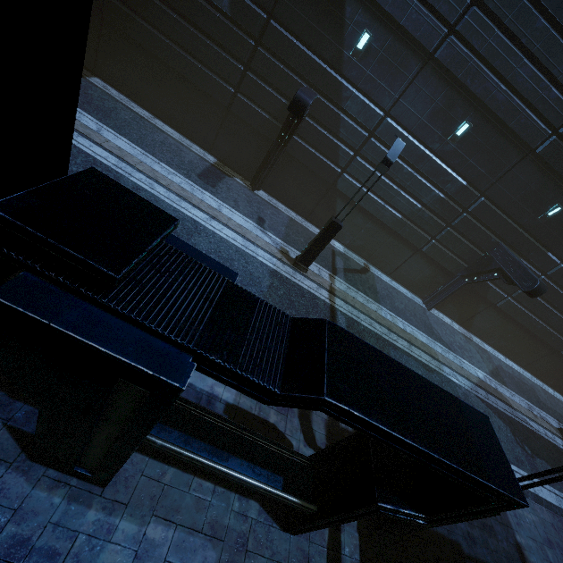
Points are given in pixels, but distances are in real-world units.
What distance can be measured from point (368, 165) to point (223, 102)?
7211 mm

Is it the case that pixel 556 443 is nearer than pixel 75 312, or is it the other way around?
pixel 75 312

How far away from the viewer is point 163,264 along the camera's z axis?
303 centimetres

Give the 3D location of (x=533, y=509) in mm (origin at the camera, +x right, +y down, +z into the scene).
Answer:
(8559, 7749, 9761)

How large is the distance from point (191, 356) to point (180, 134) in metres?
14.4

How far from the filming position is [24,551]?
11.4ft

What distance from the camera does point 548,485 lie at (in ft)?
37.1

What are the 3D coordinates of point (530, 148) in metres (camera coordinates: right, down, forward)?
(10.59, -5.65, 12.25)

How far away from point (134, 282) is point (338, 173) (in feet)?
42.7

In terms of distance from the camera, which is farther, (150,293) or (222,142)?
(222,142)

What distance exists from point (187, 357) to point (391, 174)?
13.8 metres

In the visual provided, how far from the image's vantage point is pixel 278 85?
12.2 metres

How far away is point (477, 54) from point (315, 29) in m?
6.18

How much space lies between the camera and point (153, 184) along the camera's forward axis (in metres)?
9.99

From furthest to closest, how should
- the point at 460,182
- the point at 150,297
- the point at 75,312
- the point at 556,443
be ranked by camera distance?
1. the point at 556,443
2. the point at 460,182
3. the point at 150,297
4. the point at 75,312

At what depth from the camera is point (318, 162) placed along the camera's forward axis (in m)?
13.7

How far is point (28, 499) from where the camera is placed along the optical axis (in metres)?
3.78

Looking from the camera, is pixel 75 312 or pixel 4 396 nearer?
pixel 75 312

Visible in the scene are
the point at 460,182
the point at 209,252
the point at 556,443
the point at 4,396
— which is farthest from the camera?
the point at 556,443

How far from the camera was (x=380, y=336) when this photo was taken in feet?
38.6

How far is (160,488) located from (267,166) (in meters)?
12.5

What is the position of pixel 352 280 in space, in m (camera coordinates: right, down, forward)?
(3.43, -0.06, 13.85)

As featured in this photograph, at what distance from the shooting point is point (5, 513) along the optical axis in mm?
3598
